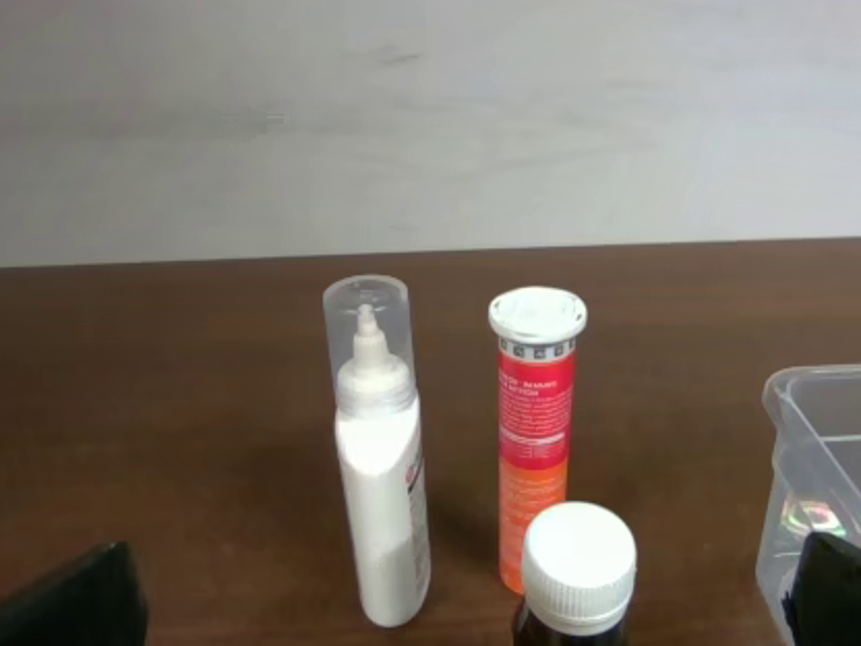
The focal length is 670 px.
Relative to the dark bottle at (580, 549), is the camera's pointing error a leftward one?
yes

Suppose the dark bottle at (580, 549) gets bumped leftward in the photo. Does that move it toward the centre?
yes

